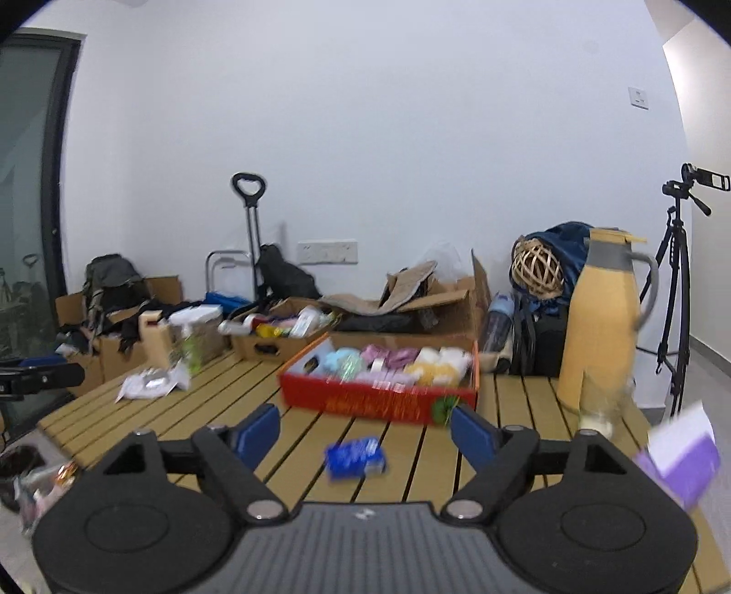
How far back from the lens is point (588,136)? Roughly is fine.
90 centimeters
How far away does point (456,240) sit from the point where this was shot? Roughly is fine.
117 centimeters
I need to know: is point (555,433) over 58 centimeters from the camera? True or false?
false
